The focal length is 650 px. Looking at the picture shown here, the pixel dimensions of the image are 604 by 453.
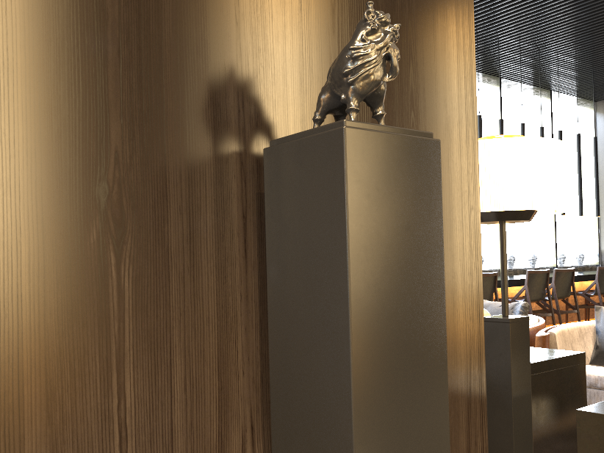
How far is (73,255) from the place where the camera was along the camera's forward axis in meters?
1.08

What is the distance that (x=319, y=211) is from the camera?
3.69 feet

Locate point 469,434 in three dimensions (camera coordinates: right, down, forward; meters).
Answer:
(0.44, 0.54, 1.67)

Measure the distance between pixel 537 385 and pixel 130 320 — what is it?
2183 mm

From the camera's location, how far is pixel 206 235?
4.05 feet

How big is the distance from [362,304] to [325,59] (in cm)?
62

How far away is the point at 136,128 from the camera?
1.16 metres

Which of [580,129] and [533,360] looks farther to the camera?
[580,129]

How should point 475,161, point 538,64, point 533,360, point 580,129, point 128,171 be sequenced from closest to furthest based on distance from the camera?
1. point 128,171
2. point 475,161
3. point 533,360
4. point 538,64
5. point 580,129

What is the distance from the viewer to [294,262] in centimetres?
118

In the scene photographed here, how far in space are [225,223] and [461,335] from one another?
752mm

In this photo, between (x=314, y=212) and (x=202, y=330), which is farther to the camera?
(x=202, y=330)

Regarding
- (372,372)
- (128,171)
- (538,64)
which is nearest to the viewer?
(372,372)

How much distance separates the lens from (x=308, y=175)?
115 cm

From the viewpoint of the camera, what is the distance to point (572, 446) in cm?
293

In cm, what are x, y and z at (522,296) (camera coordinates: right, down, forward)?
(277, 89, 813)

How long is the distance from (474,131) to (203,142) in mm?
825

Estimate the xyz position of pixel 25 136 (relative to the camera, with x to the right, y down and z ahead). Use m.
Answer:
(-0.44, -0.14, 1.05)

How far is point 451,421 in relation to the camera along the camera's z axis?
1.63 metres

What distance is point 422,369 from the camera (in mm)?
1152

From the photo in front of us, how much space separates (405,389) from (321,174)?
403 millimetres

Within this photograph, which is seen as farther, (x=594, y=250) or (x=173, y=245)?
(x=594, y=250)

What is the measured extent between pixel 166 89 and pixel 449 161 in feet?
2.59
